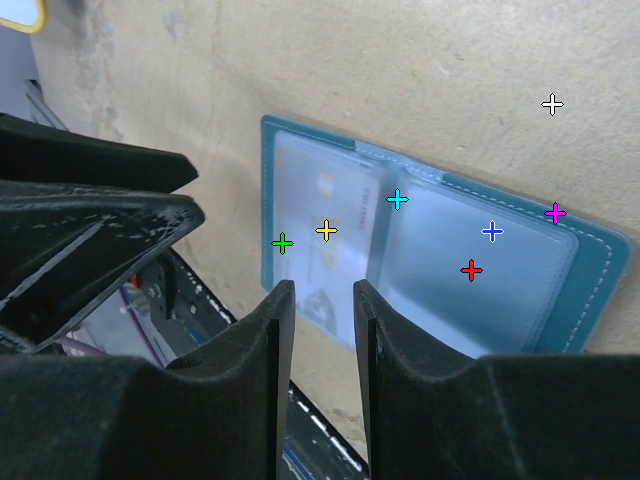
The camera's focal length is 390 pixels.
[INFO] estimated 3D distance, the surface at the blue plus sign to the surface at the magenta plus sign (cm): 1.8
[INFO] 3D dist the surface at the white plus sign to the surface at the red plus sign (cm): 5.5
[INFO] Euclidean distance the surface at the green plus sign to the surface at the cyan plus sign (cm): 7.9
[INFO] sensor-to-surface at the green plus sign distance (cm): 20.5
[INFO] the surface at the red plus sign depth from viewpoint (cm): 13.0
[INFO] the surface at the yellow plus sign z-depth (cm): 17.7
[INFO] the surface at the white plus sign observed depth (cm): 10.9
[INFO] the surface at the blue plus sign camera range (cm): 12.1
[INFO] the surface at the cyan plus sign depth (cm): 14.4
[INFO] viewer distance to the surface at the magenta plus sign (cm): 11.2
